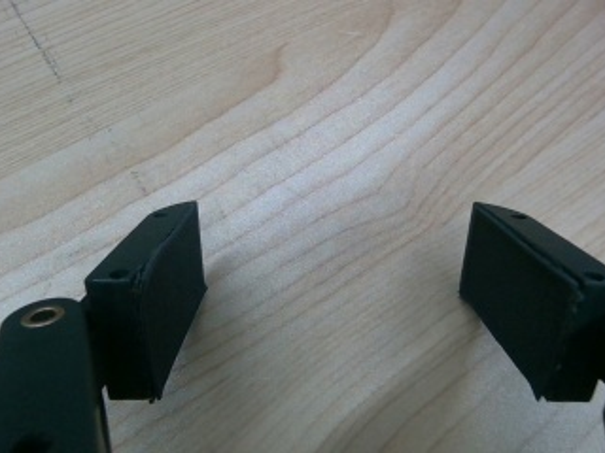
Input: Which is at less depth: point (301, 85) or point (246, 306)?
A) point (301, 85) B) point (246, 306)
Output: B
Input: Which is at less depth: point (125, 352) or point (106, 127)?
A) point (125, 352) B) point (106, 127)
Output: A
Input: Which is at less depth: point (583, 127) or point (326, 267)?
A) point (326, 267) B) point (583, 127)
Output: A
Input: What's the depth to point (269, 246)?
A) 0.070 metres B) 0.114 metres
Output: B
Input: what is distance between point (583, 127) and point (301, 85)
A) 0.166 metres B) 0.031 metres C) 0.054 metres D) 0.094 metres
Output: D
